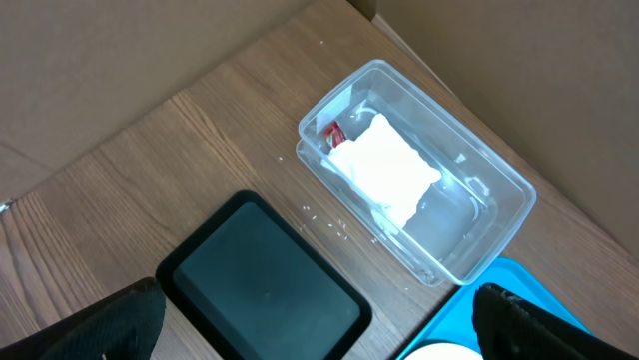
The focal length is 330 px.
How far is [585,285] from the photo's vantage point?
52.5 cm

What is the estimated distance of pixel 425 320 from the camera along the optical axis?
491mm

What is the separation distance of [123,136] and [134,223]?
15.4 cm

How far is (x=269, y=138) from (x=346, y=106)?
5.67 inches

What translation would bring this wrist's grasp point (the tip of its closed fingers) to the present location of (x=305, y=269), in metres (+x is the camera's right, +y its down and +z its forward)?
(-0.023, 0.102, 0.402)

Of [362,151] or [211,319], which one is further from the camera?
[362,151]

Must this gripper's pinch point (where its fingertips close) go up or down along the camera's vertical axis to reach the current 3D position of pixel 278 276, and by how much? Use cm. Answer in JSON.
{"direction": "down", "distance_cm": 11.1}

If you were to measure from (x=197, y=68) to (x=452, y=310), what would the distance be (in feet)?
1.92

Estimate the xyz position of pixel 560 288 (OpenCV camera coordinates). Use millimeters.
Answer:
(389, 174, 521)

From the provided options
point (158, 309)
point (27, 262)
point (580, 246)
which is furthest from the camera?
point (580, 246)

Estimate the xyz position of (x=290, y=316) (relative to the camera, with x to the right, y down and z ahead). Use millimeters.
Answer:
(-45, 199, 476)

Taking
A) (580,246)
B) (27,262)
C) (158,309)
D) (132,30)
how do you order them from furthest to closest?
(580,246)
(27,262)
(132,30)
(158,309)

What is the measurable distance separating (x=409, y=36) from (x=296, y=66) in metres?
0.23

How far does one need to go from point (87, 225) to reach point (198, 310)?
22.1cm

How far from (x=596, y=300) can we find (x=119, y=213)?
0.78 metres

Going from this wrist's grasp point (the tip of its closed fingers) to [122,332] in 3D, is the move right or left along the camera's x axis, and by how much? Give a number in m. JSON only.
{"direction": "left", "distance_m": 0.046}

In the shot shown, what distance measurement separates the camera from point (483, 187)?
53.1 cm

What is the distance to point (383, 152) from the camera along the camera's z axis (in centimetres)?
54.2

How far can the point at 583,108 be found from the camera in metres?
0.45

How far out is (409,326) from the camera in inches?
19.14

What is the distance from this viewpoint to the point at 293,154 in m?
0.56

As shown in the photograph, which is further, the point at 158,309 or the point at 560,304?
the point at 560,304

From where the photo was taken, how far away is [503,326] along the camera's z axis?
3.17 inches

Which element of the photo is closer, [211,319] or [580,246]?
[211,319]

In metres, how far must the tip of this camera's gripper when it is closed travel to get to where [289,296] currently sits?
0.42

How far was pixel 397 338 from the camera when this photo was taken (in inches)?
18.88

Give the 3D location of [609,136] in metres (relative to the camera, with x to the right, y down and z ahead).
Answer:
(0.400, -0.062, 0.445)
